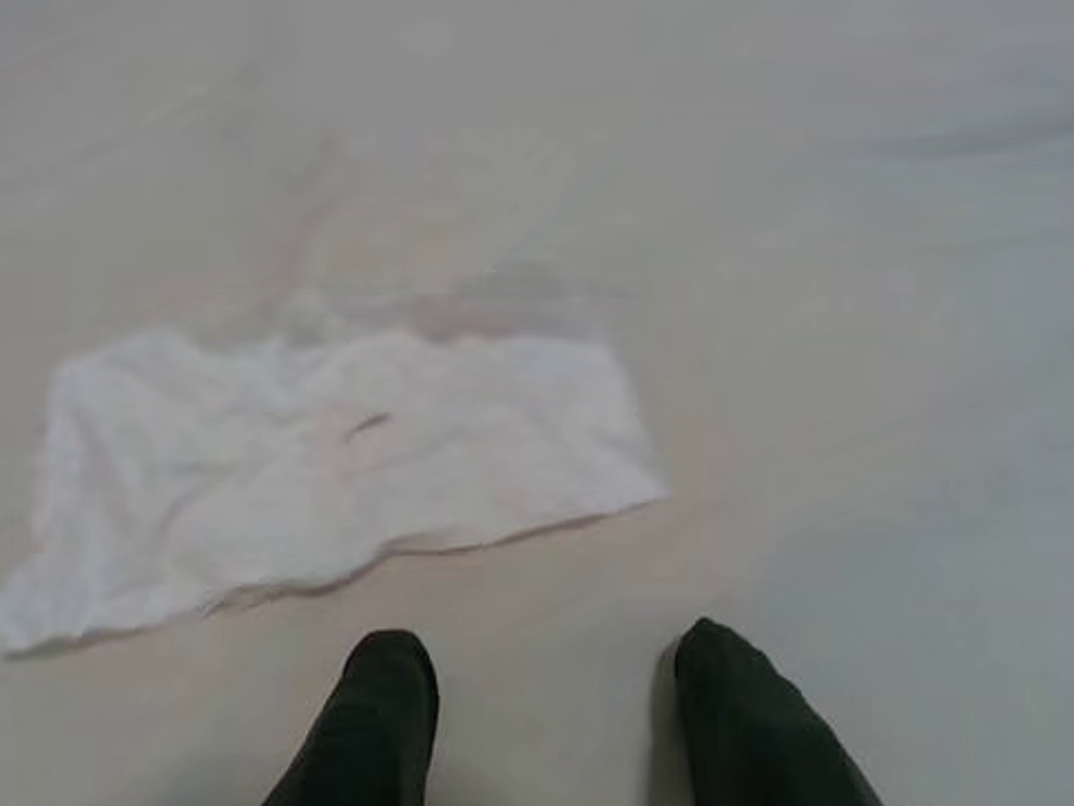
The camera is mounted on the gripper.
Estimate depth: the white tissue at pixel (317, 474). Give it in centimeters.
About 12.0 cm from the camera.

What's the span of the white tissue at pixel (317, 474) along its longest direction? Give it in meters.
It comes to about 0.082 m.

